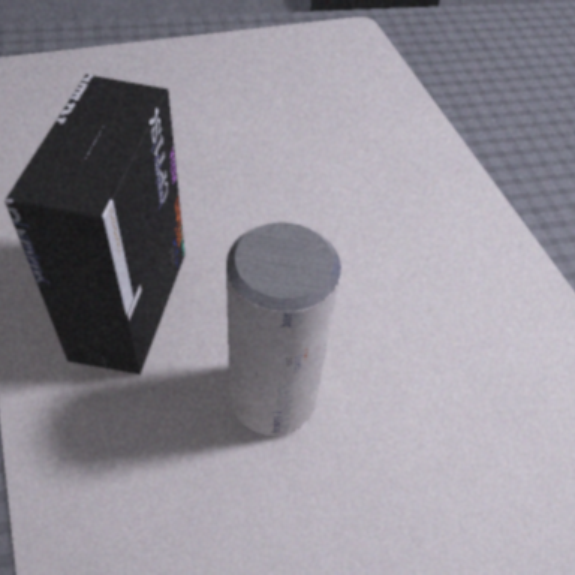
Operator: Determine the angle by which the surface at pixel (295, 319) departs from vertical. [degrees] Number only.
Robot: 0
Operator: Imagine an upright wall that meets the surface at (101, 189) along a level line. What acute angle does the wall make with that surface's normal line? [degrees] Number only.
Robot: 0
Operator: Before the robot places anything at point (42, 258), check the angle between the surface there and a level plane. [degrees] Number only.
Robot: 90
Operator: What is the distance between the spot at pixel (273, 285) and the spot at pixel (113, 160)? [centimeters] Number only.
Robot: 10
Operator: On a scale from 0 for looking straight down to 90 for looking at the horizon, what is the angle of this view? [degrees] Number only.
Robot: 38
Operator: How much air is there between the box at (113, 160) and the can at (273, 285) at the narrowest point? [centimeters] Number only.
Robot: 6
